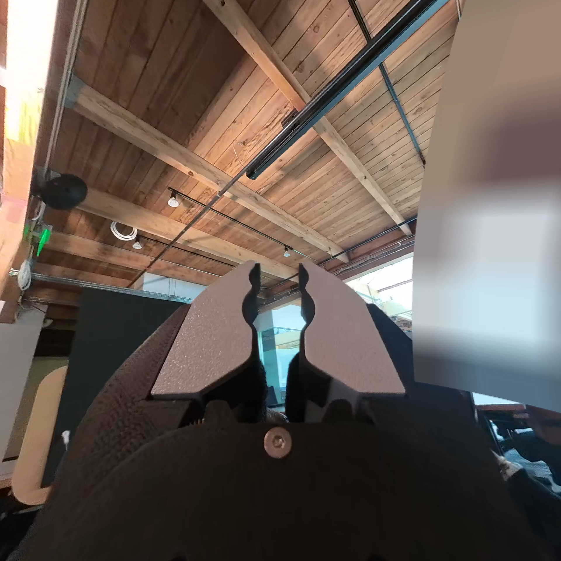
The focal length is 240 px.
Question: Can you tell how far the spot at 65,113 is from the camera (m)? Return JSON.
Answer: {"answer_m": 2.14}

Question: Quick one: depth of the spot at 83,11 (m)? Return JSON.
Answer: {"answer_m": 1.42}

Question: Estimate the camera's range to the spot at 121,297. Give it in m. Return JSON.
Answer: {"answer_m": 0.70}

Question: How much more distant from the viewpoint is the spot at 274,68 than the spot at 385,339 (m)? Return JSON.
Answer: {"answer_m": 1.69}

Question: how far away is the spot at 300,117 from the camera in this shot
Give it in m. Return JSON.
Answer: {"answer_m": 1.97}

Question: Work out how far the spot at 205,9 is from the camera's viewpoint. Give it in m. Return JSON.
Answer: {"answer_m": 1.66}

